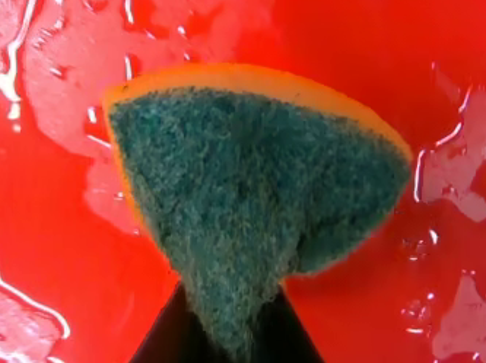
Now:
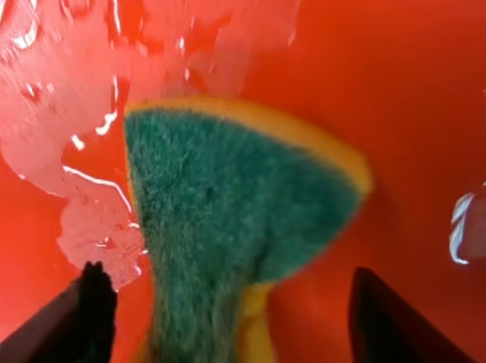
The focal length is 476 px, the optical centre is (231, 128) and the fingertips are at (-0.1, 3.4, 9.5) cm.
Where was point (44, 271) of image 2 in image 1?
[73, 223]
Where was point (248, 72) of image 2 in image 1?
[239, 50]
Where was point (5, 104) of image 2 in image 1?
[38, 81]
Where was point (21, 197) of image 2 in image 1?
[52, 157]
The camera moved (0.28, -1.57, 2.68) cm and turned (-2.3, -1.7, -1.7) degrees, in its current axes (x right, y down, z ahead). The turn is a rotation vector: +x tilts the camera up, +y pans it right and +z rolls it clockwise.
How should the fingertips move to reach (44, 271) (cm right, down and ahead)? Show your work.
Same point in image 1: (73, 223)
Lens distortion: small
With the camera's turn undone = (73, 223) rotated by (2.3, 1.7, 1.7) degrees = (87, 198)
Disparity in y = 198 - 271 = -73 px
Pixels from centre = 198 - 128 = 70 px
Depth = (focal length * move down - pixels from centre * move ahead) / disparity = (476 * (-1.57) - 70 * 2.68) / (-73) = (-747.32 - 187.6) / (-73) = -934.92 / (-73) = 12.8 cm
Right of the camera = (x - centre x) * depth / focal length = (44 - 231) * 12.8 / 476 = -5.0 cm
Down from the camera = (y - centre y) * depth / focal length = (271 - 128) * 12.8 / 476 = 3.8 cm
From the fingertips = (right, down, depth) - fingertips = (-5.0, 3.8, 12.8) - (-0.1, 3.4, 9.5) = (-4.9, 0.4, 3.3) cm
Between the fingers? no
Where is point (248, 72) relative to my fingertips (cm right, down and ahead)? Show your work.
Same point in image 1: (239, 50)
Lens distortion: small
With the camera's turn undone = (239, 50) rotated by (2.3, 1.7, 1.7) degrees = (256, 31)
Disparity in y = 31 - 72 = -41 px
Pixels from centre = 31 - 128 = -97 px
Depth = (focal length * move down - pixels from centre * move ahead) / disparity = (476 * (-1.57) - (-97) * 2.68) / (-41) = (-747.32 - (-259.96)) / (-41) = -487.36 / (-41) = 11.9 cm
Right of the camera = (x - centre x) * depth / focal length = (248 - 231) * 11.9 / 476 = 0.4 cm
Down from the camera = (y - centre y) * depth / focal length = (72 - 128) * 11.9 / 476 = -1.4 cm
From the fingertips = (right, down, depth) - fingertips = (0.4, -1.4, 11.9) - (-0.1, 3.4, 9.5) = (0.5, -4.8, 2.4) cm
Between the fingers? no
